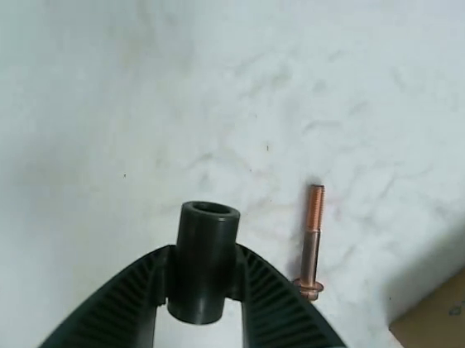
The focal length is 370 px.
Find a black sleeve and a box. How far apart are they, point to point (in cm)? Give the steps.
Black sleeve: at (208, 231), depth ≈ 12.0 cm
Box: at (440, 331), depth ≈ 22.5 cm
Gap across the image ≈ 15.4 cm
Depth gap = 22.5 − 12.0 = 10.5 cm
Total distance = √(gap across the image² + depth gap²) = √(15.4² + 10.5²) = 18.6 cm
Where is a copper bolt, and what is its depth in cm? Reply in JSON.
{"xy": [313, 240], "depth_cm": 23.2}
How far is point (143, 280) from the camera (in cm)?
11.3
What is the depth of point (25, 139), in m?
0.23
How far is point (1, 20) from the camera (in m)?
0.21
